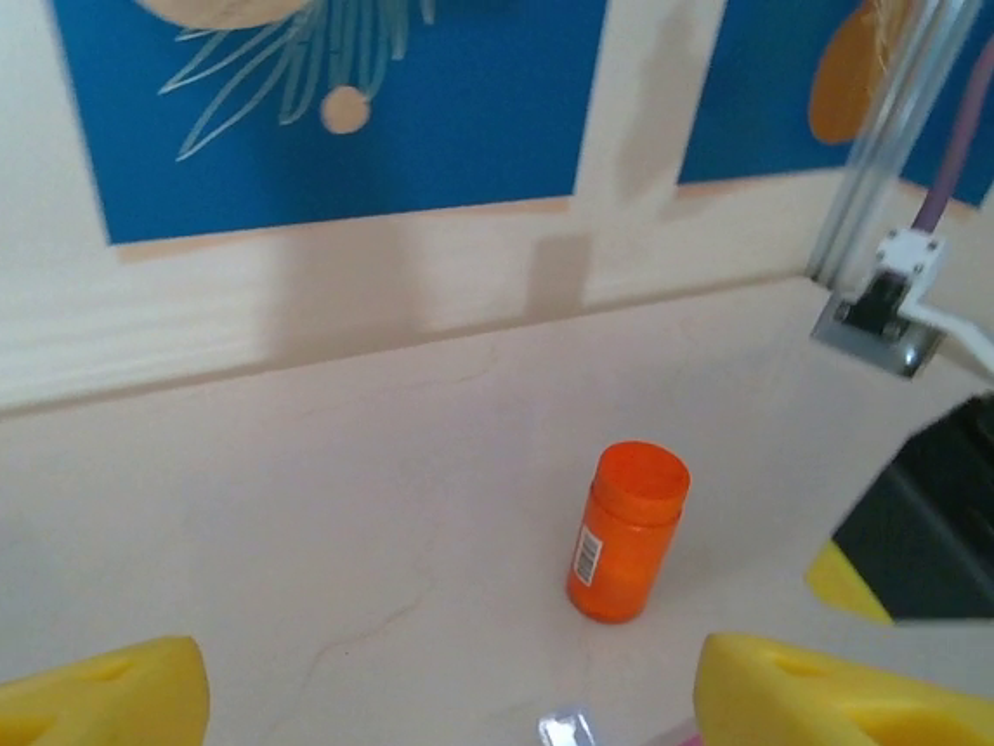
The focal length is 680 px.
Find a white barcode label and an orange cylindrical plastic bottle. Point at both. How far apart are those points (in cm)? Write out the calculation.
White barcode label: pixel (587, 556), depth: about 40.5 cm
Orange cylindrical plastic bottle: pixel (640, 484), depth: about 36.9 cm
Offset across the image: about 5.1 cm
Depth offset = 40.5 - 36.9 = 3.6 cm
Straight-line distance = sqrt(offset across the image^2 + depth offset^2) = sqrt(5.1^2 + 3.6^2) = 6.2 cm
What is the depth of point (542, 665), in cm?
40.1
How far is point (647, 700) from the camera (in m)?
0.39
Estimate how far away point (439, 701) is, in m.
0.38
